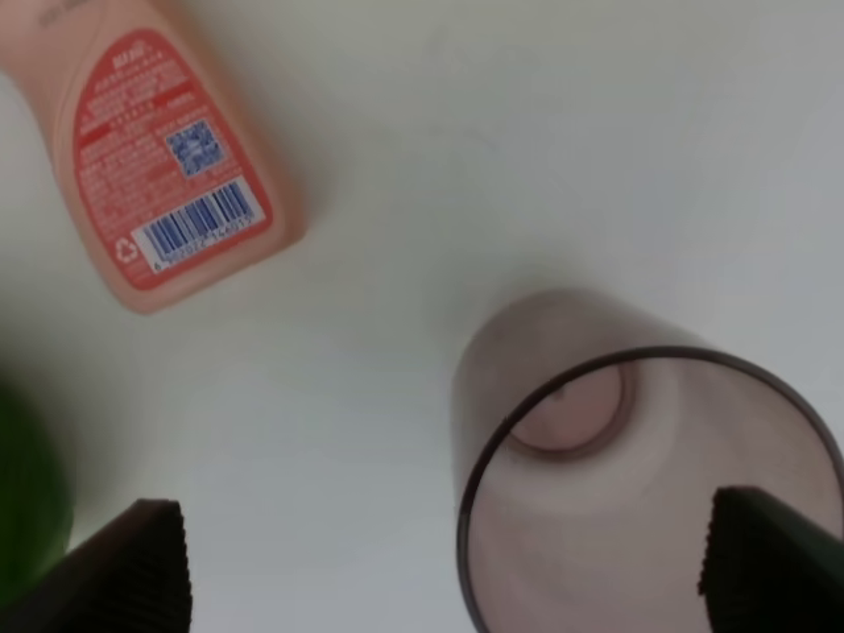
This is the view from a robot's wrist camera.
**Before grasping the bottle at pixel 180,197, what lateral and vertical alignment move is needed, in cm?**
left: 6.1; up: 2.9

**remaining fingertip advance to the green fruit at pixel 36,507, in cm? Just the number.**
6.2

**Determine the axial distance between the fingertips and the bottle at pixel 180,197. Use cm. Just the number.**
8.3

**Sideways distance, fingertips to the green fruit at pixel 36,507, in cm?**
left: 9.9

